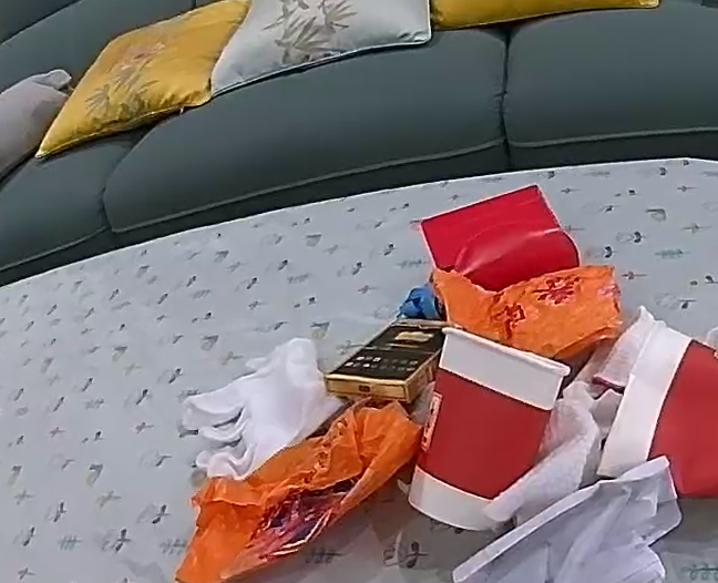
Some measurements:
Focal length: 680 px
further back: the point at (474,529) or the point at (652,288): The point at (652,288)
camera range to the point at (479,472): 293 mm
distance camera to the point at (422,261): 527 mm
the point at (105,190) z-depth: 1187 mm
